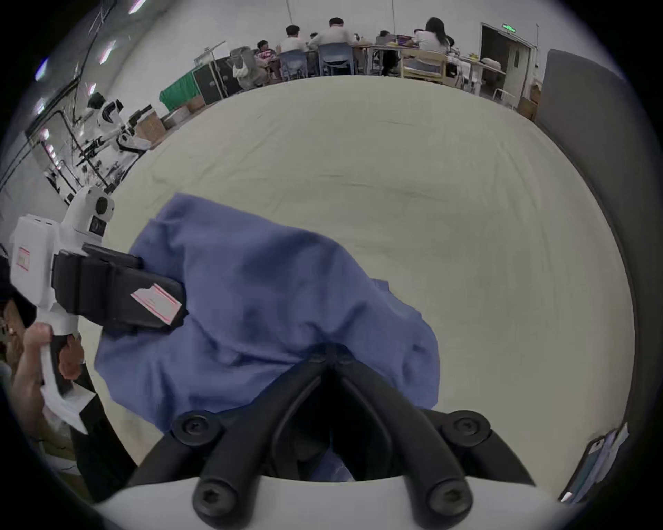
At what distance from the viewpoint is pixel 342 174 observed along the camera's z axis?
23.5cm

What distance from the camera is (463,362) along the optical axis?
0.12m

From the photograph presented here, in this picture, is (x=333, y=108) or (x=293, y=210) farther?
(x=333, y=108)

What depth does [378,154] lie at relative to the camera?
0.830 feet

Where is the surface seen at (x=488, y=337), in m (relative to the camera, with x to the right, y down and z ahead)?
(0.130, 0.060, 0.122)

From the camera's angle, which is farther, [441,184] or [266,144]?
[266,144]

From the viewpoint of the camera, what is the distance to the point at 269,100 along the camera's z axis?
0.54 metres

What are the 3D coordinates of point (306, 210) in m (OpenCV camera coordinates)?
(-0.028, -0.060, 0.210)

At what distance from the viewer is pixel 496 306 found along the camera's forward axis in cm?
13.2

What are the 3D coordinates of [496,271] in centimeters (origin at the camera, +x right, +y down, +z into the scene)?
(16.1, 0.6, 14.8)

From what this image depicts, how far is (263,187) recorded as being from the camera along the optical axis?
0.798ft

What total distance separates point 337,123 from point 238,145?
216 mm

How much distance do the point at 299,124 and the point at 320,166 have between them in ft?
0.65

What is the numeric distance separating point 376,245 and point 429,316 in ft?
0.26

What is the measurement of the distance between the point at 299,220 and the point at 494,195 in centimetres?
26.0

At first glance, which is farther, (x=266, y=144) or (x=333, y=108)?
(x=333, y=108)

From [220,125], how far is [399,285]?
741 mm

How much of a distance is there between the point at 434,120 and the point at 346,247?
1.309ft

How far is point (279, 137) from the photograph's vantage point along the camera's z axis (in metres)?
0.32

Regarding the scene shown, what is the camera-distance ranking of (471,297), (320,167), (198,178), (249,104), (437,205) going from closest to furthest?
1. (471,297)
2. (437,205)
3. (320,167)
4. (198,178)
5. (249,104)

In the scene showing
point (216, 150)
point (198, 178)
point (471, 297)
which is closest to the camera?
point (471, 297)

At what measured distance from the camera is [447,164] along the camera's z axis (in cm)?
23.2

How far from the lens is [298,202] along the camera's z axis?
8.59 inches
